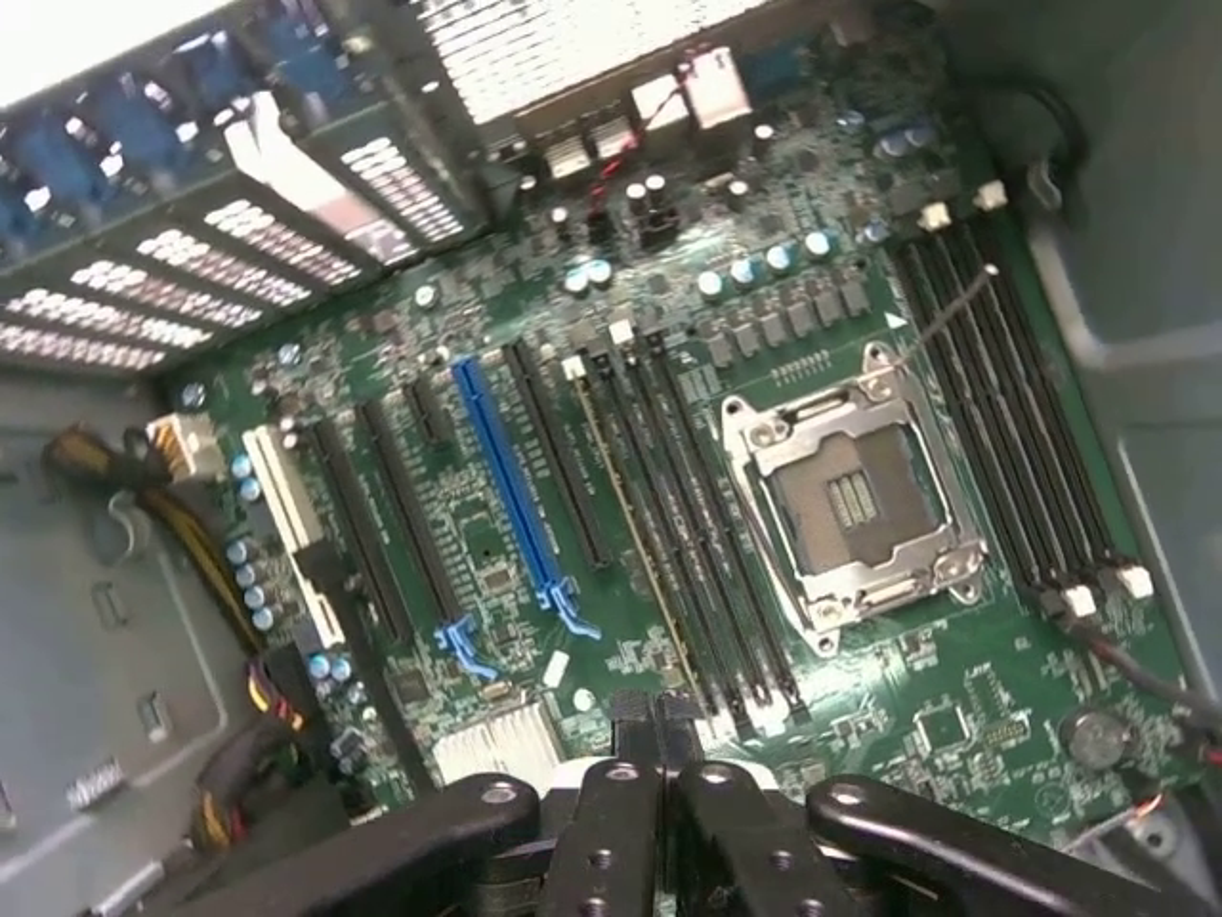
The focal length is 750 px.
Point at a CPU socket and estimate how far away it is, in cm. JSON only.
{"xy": [863, 533], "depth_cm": 27.7}
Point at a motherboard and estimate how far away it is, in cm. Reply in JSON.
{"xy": [680, 438], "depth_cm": 28.1}
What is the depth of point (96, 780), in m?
0.210
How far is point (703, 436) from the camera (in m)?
0.282
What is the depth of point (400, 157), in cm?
20.4
